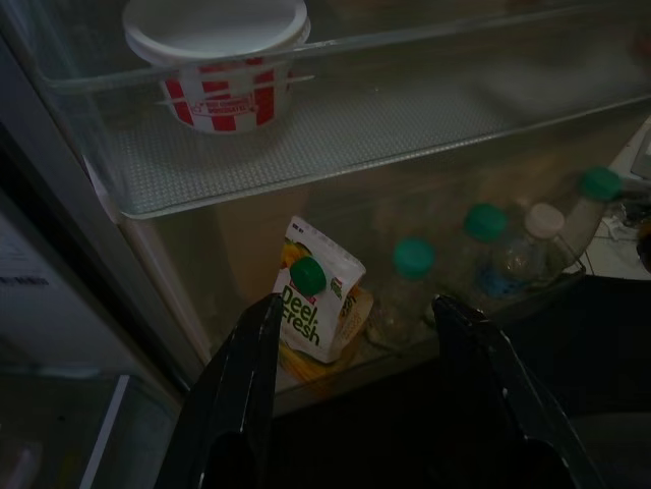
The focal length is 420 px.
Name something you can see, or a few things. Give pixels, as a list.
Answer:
- juice carton (314,306)

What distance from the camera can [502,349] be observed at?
3.21 inches

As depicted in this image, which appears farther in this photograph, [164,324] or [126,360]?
[126,360]

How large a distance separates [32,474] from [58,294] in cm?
23.4

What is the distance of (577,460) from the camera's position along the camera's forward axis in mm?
64

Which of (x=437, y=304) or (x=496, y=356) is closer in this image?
(x=496, y=356)

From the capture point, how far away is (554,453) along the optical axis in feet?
0.212

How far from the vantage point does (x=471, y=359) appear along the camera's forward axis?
0.281ft

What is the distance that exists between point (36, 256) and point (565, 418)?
0.375 m

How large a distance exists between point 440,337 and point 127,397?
56.4cm

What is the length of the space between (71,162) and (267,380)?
18.6cm

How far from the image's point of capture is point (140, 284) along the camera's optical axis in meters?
0.315

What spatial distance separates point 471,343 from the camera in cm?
8.6

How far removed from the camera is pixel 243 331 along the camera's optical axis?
9.0cm

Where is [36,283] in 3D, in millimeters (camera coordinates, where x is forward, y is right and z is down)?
(362, -257, 35)

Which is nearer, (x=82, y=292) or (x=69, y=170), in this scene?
(x=69, y=170)

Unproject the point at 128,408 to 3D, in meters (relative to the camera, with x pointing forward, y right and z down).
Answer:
(0.564, -0.273, 0.223)

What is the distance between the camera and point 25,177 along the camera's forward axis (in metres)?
0.230
